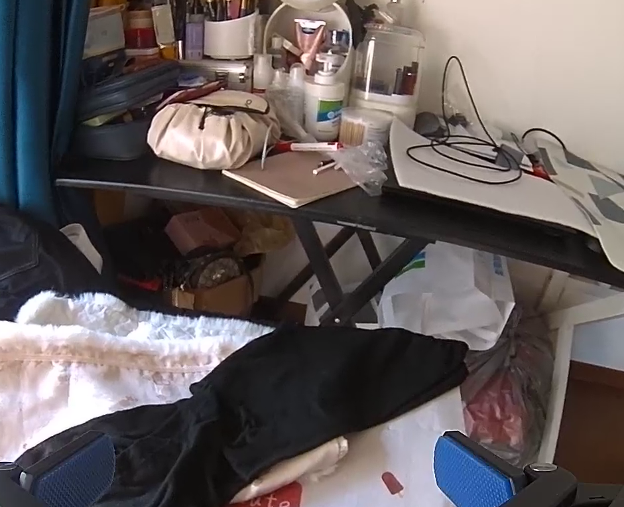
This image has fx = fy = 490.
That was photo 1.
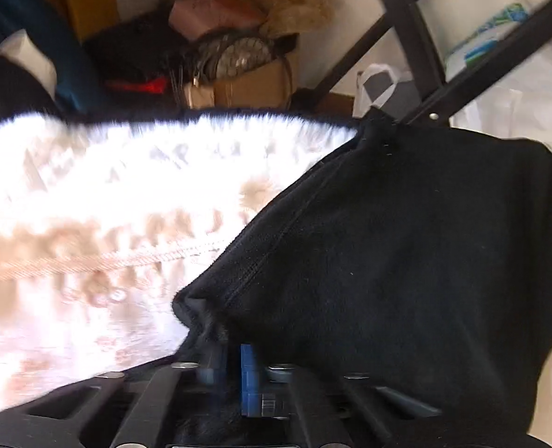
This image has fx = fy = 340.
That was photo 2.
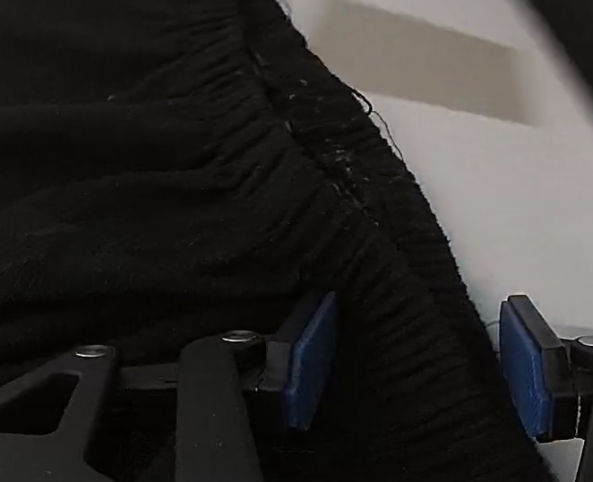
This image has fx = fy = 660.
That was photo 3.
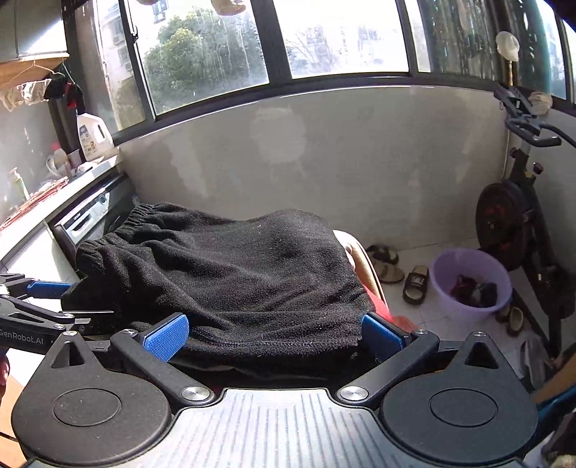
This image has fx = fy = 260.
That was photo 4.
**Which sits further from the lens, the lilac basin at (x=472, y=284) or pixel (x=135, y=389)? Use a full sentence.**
Between pixel (x=135, y=389) and the lilac basin at (x=472, y=284), the greater distance from the camera belongs to the lilac basin at (x=472, y=284).

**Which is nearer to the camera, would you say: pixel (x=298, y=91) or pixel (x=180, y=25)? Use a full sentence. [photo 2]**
For pixel (x=298, y=91) versus pixel (x=180, y=25), closer to the camera is pixel (x=180, y=25).

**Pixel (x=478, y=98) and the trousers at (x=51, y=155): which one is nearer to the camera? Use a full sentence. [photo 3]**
Between pixel (x=478, y=98) and the trousers at (x=51, y=155), the lens is nearest to the trousers at (x=51, y=155).

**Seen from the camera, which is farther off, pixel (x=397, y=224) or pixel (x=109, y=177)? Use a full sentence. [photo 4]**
Of pixel (x=397, y=224) and pixel (x=109, y=177), the camera is farther from pixel (x=397, y=224).

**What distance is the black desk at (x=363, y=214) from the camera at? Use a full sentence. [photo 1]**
The distance between the camera and the black desk at (x=363, y=214) comes out to 75.2 cm.

